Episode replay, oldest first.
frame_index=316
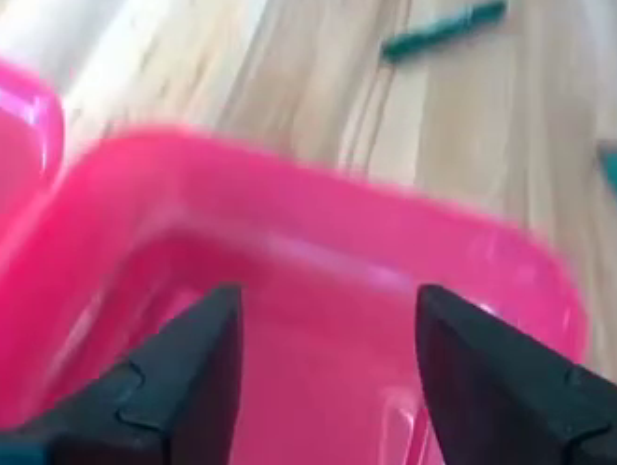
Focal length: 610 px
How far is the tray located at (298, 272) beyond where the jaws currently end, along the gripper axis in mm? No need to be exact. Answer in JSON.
{"value_mm": 72}
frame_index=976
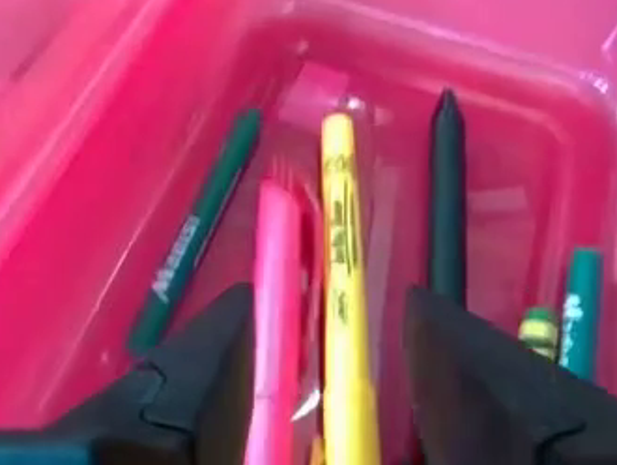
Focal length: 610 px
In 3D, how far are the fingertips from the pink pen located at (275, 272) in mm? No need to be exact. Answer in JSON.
{"value_mm": 35}
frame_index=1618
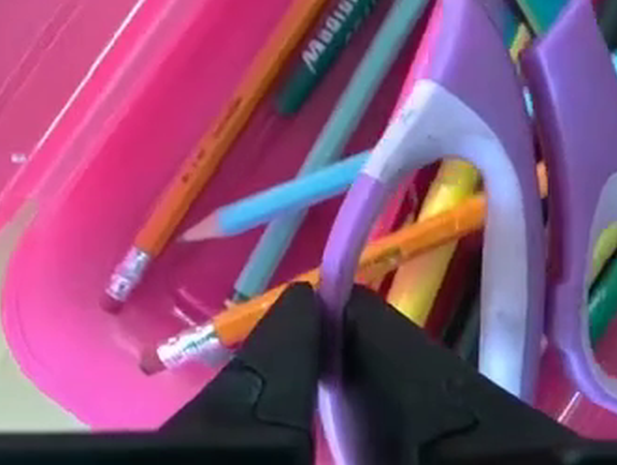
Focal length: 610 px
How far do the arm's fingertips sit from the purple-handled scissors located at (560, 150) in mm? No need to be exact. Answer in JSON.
{"value_mm": 46}
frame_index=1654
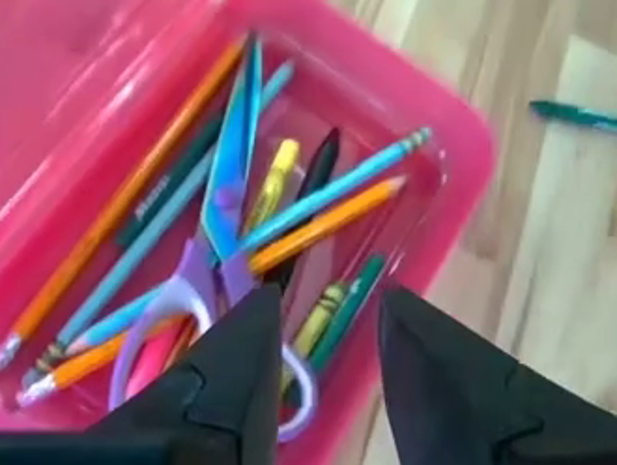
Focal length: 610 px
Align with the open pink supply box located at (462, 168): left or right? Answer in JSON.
{"value": "right"}
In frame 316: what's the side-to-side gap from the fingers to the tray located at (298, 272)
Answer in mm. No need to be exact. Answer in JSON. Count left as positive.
{"left_mm": 6}
